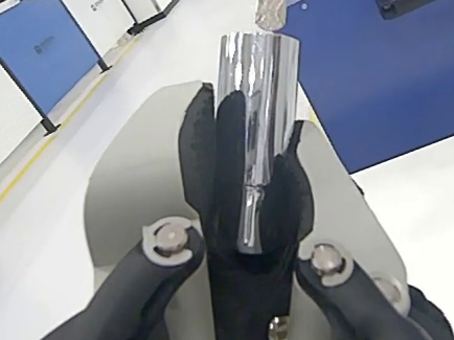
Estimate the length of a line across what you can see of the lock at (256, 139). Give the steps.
Physical size ≈ 5.0 cm
Endpoints: (256, 28), (256, 250)
Size in the image = 250 − 28 = 222 px
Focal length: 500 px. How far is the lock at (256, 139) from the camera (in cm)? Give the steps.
Distance = focal length × physical size ÷ size in the image = 500 × 5.0 ÷ 222 = 11.3 cm
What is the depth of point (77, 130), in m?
4.017
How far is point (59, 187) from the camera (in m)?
3.089
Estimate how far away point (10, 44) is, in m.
4.360
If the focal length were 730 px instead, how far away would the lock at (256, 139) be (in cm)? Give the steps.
Distance = focal length × physical size ÷ size in the image = 730 × 5.0 ÷ 222 = 16.4 cm
